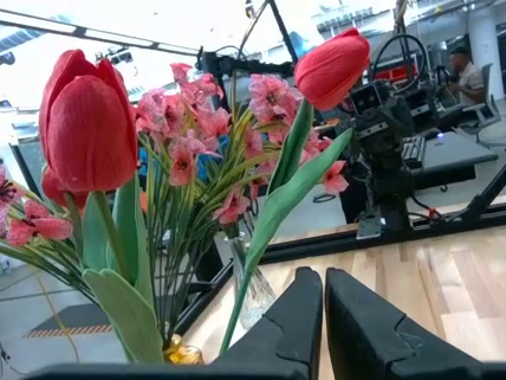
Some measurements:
Operator: If this photo were rotated a quarter turn clockwise, would the pink flower @ (41, 225) end up above or below the green leaf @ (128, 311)?
Robot: above
Operator: If the right half of the photo were blacked out, could you still see the green leaf?
Robot: yes
Operator: If you scatter-plot the objects' pixel coordinates on matplotlib's default y-up axes without inverting them, which of the pink flower @ (41, 225) or the green leaf is plotted lower?
Robot: the pink flower
